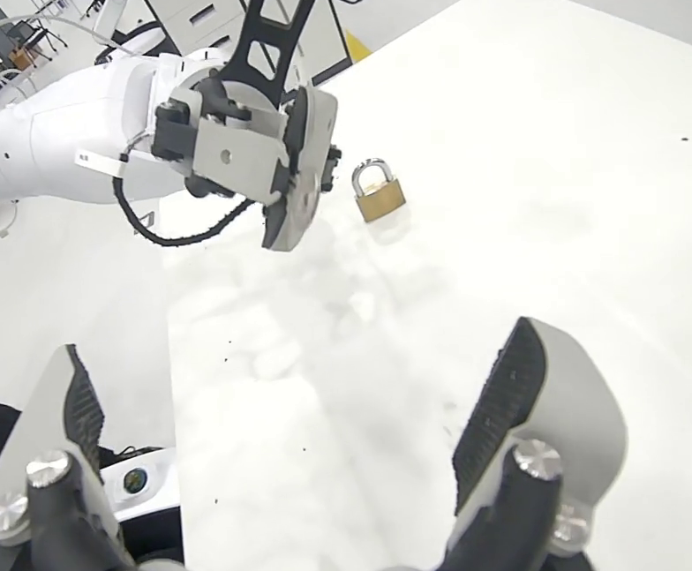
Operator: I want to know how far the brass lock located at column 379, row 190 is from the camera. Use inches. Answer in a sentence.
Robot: The distance between the camera and the brass lock located at column 379, row 190 comes out to 16.7 inches.
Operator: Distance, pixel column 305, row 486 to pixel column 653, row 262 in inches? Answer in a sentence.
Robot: The estimated distance from pixel column 653, row 262 to pixel column 305, row 486 is 11.3 inches.
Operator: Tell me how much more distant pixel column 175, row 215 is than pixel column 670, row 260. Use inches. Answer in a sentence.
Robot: In this image, pixel column 175, row 215 is behind pixel column 670, row 260 by roughly 11.9 inches.
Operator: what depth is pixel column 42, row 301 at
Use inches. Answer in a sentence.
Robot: Relative to the camera, pixel column 42, row 301 sits at a depth of 79.7 inches.
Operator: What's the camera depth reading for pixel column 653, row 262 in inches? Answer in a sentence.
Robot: The distance from the camera to pixel column 653, row 262 is 12.7 inches.
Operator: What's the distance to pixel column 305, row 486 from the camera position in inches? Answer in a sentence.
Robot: The estimated depth of pixel column 305, row 486 from the camera is 11.9 inches.
